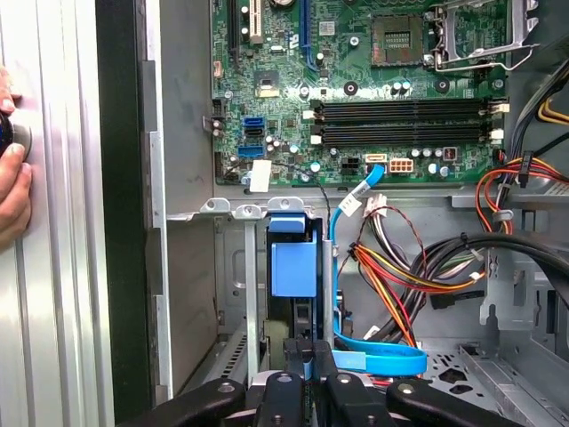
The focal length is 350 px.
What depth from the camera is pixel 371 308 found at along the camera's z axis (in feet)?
1.051

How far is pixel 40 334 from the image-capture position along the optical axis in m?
0.359

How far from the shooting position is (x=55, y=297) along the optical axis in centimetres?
35.4

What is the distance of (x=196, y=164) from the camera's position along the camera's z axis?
27.6cm

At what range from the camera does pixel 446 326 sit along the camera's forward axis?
1.039 feet

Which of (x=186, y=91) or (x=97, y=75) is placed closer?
(x=97, y=75)

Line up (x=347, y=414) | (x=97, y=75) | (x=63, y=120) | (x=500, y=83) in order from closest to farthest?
(x=347, y=414), (x=97, y=75), (x=500, y=83), (x=63, y=120)

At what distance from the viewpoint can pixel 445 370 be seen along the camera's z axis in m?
0.280

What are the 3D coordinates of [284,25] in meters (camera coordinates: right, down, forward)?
(0.000, -0.165, 0.299)

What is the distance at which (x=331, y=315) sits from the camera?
0.589 ft

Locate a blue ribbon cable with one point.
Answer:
(381, 360)

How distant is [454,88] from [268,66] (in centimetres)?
15.7

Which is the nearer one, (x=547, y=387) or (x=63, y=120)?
(x=547, y=387)

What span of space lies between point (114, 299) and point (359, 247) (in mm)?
187

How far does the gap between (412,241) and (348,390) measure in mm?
228

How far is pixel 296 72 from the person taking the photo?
300 millimetres

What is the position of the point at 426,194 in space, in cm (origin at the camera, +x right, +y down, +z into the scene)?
(12.3, -2.1, 30.5)

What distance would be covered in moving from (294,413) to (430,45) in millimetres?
300
